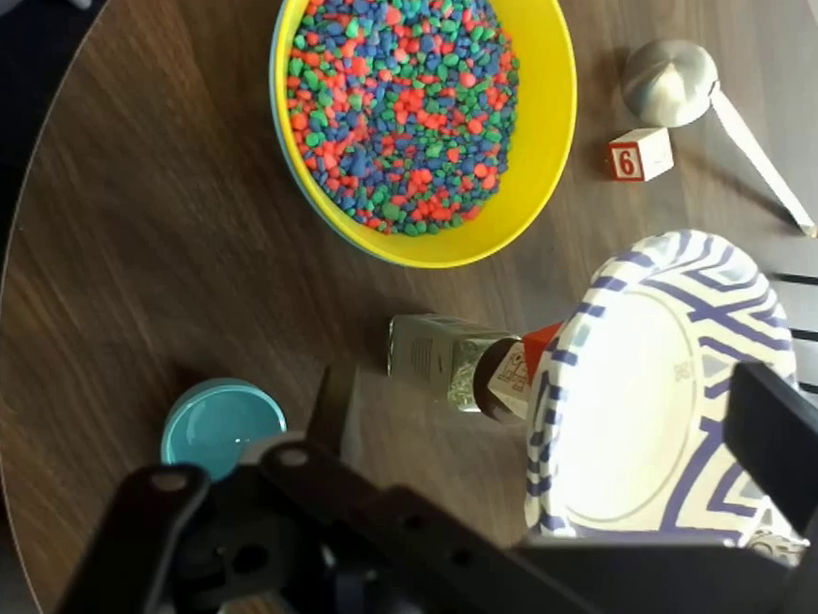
To fit around the number block, the fingers should spread 4.2 centimeters.
Between the metal ladle and the yellow bowl, the one closer to the camera is the yellow bowl.
